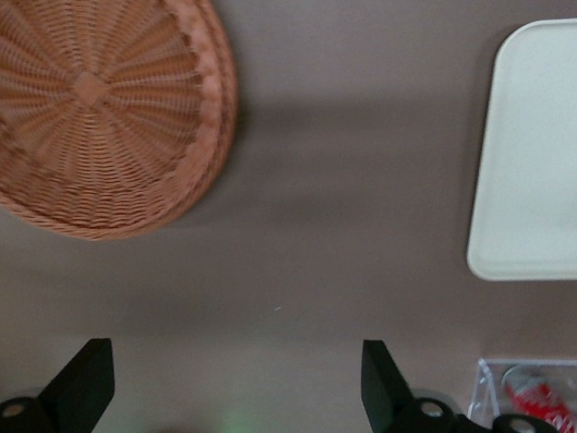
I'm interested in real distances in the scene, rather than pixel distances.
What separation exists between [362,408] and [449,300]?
20.2cm

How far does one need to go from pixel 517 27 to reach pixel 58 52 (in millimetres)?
430

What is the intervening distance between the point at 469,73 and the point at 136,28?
0.315 m

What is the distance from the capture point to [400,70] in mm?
403

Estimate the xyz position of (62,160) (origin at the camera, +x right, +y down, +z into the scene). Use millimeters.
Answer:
(-239, -59, 437)

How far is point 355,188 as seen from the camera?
1.490ft

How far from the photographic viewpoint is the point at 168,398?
594mm

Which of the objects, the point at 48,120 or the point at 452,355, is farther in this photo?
the point at 452,355

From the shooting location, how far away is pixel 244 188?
458 millimetres

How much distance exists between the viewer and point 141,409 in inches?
23.84

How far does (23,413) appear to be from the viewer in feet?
0.334

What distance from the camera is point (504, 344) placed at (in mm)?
531

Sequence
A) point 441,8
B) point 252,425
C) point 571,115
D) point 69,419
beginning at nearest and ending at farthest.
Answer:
point 69,419 < point 441,8 < point 571,115 < point 252,425

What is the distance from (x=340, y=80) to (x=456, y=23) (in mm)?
113

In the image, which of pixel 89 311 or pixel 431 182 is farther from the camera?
pixel 89 311

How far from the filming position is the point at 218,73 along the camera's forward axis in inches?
14.34

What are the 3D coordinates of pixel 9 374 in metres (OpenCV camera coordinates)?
(-0.399, 0.226, 0.588)

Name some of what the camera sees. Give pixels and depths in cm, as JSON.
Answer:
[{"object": "basket", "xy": [74, 86], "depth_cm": 41.0}]
